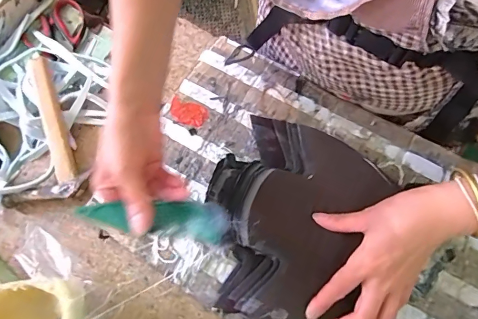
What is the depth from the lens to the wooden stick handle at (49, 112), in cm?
47.4
